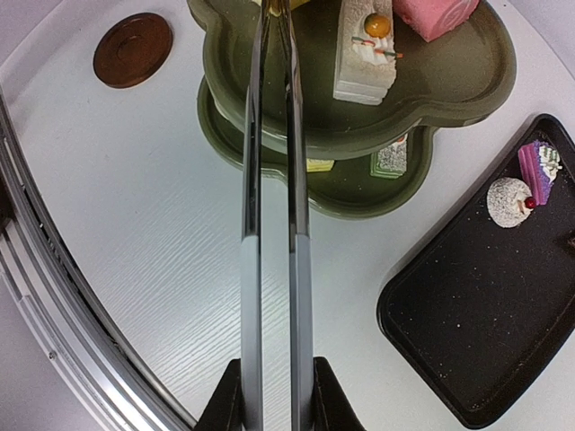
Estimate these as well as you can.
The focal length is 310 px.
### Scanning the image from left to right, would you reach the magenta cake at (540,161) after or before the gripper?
after

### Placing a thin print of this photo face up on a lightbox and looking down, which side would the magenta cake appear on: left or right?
right

